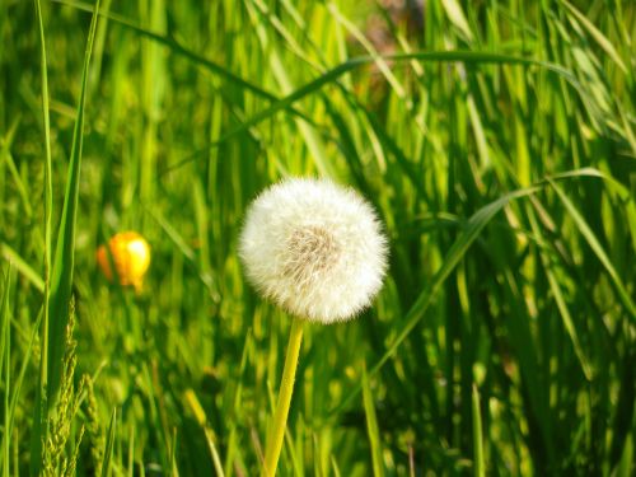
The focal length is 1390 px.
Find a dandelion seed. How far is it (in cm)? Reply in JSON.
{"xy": [314, 249], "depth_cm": 39.9}
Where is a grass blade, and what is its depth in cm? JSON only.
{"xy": [440, 279], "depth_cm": 43.3}
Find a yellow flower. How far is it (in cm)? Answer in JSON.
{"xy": [126, 258], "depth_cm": 54.8}
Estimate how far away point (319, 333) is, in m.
0.58
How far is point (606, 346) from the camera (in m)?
0.50
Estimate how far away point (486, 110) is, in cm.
54.9
